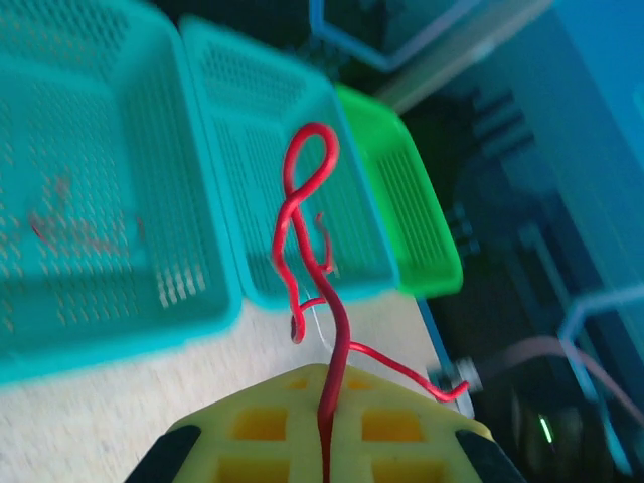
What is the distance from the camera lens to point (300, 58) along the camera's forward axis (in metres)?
0.64

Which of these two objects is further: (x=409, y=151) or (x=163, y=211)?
(x=409, y=151)

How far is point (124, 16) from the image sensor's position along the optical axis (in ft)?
1.30

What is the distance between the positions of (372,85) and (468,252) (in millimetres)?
378

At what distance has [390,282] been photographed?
0.52 metres

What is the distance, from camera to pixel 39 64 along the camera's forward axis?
1.305 ft

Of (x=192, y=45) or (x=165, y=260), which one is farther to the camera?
(x=192, y=45)

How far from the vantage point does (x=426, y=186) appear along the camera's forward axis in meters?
0.78

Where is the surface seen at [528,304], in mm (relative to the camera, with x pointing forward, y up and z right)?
(685, -112, 364)

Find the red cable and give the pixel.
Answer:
(294,198)

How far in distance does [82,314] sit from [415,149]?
657 millimetres

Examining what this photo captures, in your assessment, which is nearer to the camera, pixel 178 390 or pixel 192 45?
pixel 178 390

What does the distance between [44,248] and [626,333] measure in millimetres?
772

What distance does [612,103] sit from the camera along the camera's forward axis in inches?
23.58

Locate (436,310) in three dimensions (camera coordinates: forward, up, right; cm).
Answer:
(79.7, -14.2, 23.3)

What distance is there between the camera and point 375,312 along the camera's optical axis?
659 mm

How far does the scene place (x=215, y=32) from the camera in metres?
0.47

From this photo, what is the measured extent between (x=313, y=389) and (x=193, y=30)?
0.48 meters
